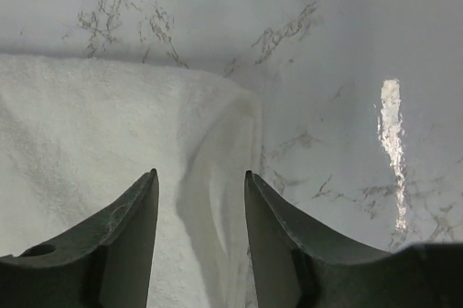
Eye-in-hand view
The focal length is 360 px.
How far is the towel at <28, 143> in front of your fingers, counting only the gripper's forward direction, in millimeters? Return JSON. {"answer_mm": 64}
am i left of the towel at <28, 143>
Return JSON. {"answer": false}
